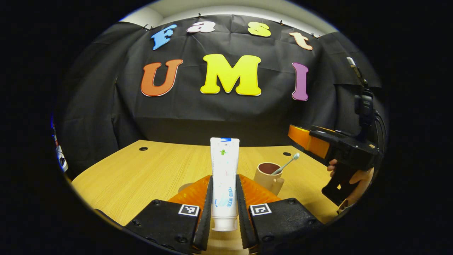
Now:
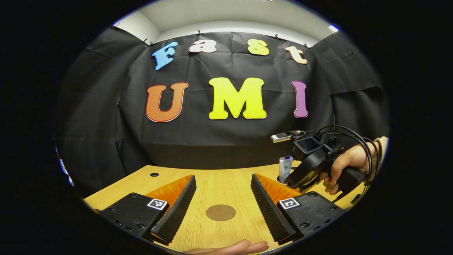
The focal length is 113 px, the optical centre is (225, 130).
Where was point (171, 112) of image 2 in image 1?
[164, 87]
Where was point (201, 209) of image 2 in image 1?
[176, 182]
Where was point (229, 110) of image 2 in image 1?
[221, 85]
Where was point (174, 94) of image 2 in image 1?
[168, 70]
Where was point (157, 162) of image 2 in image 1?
[148, 136]
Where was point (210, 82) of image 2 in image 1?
[204, 58]
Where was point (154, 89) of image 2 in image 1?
[150, 67]
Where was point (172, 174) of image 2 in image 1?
[160, 148]
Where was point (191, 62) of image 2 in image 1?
[187, 41]
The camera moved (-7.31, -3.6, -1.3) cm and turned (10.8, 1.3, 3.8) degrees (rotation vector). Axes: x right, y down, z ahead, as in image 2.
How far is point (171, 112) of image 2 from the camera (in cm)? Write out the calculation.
In image 1: (164, 87)
Lens distortion: too large to triangulate
Estimated depth ≈ 59.9 cm
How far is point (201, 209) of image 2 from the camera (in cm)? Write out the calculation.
In image 1: (176, 182)
Lens distortion: too large to triangulate
Estimated depth ≈ 26.9 cm
